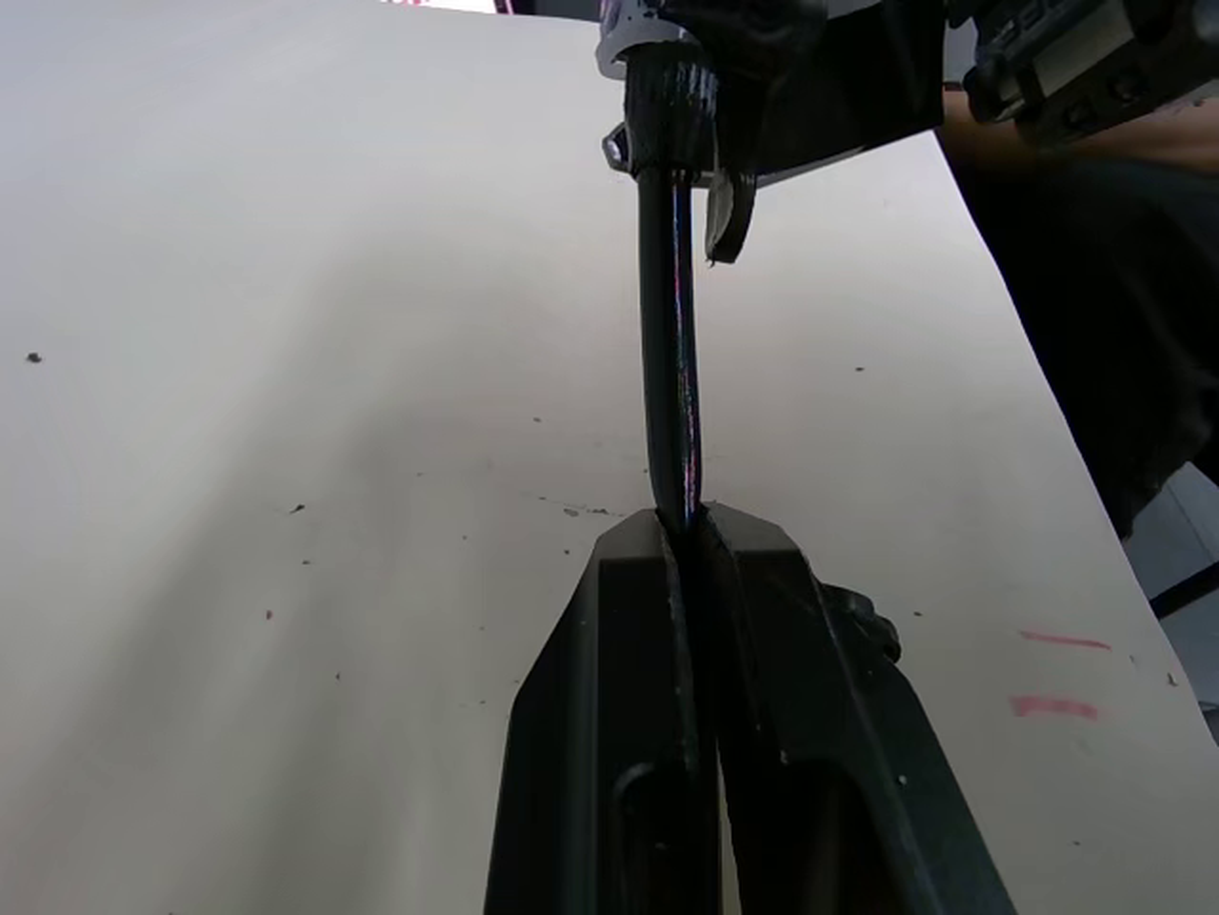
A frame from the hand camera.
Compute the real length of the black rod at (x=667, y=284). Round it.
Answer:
around 0.05m
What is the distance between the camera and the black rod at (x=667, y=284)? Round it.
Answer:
around 0.09m
